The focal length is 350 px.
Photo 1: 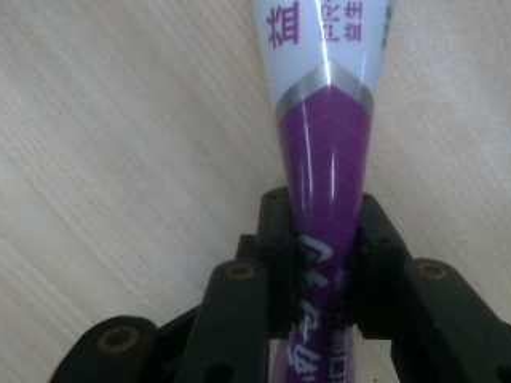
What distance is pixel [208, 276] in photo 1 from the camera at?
Pixel [208, 276] in photo 1 appears at a camera distance of 12.4 centimeters.
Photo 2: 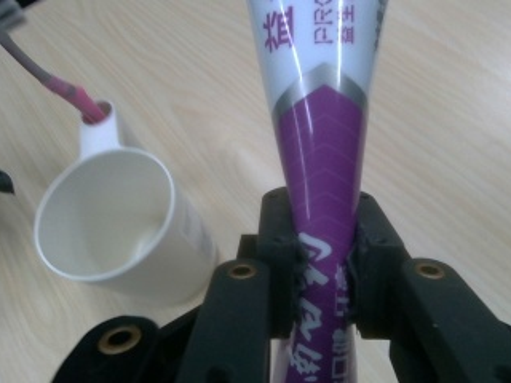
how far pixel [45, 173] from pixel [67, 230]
The estimated distance from pixel [67, 230] to pixel [45, 173] is 17.9 centimeters.
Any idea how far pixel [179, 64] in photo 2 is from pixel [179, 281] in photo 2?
The estimated distance from pixel [179, 281] in photo 2 to pixel [179, 64] in photo 2 is 26.6 centimeters.
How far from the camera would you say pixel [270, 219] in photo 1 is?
Along the camera's viewing axis, pixel [270, 219] in photo 1 is 8.1 centimeters out.
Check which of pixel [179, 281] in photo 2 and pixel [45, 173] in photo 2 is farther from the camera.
As for pixel [179, 281] in photo 2 and pixel [45, 173] in photo 2, the farther away is pixel [45, 173] in photo 2.
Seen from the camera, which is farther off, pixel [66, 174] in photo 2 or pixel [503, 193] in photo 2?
Comparing pixel [66, 174] in photo 2 with pixel [503, 193] in photo 2, the object at greater depth is pixel [503, 193] in photo 2.
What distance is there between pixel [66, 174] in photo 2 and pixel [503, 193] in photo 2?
The estimated distance from pixel [503, 193] in photo 2 to pixel [66, 174] in photo 2 is 30.3 centimeters.
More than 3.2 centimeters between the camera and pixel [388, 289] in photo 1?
Yes
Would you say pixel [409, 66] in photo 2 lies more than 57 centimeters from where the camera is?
No
